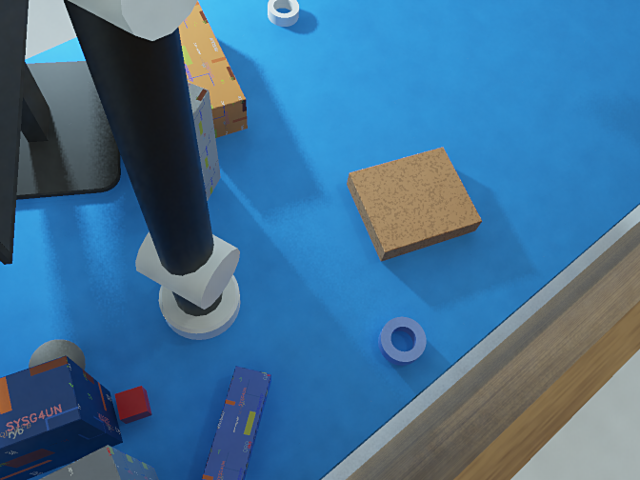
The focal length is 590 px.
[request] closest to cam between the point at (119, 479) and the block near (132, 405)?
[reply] the point at (119, 479)
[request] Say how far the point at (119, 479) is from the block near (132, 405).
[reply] 8.1 inches
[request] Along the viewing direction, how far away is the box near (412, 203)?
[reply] 31.4 inches
